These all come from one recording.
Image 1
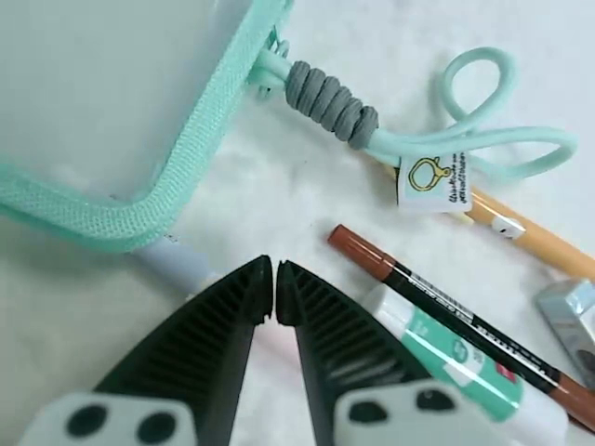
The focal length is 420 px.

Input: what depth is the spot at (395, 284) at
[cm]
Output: Approximately 16.0 cm
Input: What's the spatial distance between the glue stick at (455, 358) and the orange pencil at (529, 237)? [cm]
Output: Approximately 6.5 cm
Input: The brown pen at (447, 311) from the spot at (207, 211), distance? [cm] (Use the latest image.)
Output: Approximately 9.8 cm
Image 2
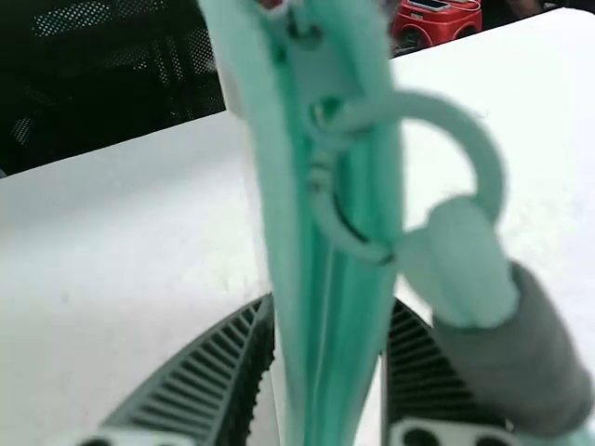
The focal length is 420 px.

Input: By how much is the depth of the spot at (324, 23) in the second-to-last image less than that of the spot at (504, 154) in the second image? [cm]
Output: 17.7 cm
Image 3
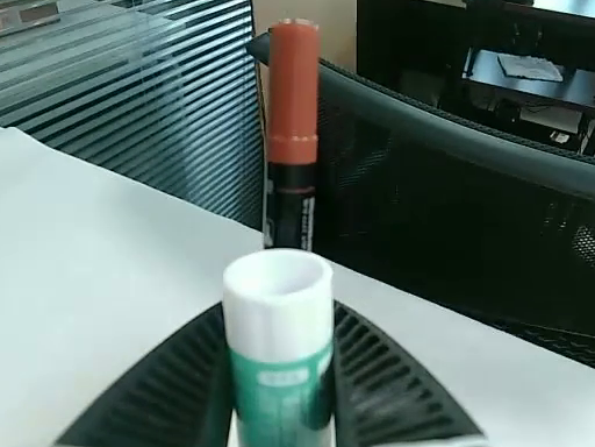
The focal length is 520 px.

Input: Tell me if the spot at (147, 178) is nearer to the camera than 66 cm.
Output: No
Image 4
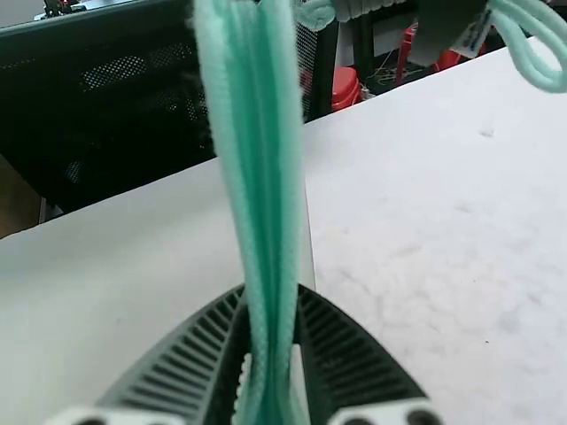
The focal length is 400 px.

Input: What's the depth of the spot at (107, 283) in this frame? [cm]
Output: Approximately 34.3 cm
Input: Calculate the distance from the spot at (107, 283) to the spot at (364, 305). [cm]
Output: Approximately 21.7 cm
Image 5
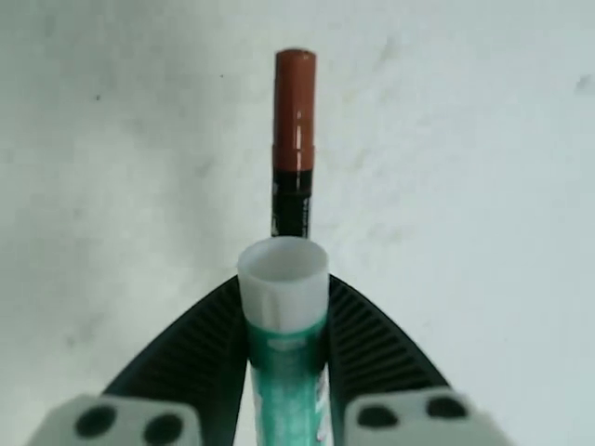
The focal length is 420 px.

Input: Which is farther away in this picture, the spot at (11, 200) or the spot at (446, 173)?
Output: The spot at (446, 173)
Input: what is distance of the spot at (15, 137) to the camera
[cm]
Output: Approximately 16.6 cm
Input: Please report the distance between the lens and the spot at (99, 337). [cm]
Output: Approximately 18.8 cm
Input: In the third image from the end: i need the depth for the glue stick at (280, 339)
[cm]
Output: Approximately 10.3 cm
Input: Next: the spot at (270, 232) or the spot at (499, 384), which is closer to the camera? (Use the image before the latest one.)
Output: The spot at (270, 232)
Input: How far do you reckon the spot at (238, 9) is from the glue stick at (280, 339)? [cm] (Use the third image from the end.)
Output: Approximately 111.6 cm
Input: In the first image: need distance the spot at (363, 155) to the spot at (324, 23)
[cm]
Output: Approximately 6.5 cm
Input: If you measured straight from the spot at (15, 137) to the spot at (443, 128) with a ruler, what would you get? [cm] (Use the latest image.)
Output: Approximately 20.2 cm
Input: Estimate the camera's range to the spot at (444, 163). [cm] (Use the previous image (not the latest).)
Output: Approximately 38.1 cm
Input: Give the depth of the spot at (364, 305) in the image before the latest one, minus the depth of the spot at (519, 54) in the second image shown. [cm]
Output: -22.8 cm
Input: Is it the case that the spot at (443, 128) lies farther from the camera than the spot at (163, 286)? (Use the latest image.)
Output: Yes
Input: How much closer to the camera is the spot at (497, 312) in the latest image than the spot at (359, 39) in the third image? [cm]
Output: 118.7 cm
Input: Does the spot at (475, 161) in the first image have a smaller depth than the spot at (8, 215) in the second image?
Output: Yes
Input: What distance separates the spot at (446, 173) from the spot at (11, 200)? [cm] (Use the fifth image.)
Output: Approximately 21.0 cm
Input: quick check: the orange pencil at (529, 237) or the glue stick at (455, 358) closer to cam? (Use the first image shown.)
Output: The glue stick
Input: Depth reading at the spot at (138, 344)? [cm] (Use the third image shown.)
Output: Approximately 43.9 cm
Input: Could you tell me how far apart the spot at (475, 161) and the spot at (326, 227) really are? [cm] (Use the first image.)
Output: Approximately 7.2 cm
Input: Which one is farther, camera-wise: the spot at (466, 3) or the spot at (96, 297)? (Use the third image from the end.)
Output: The spot at (466, 3)
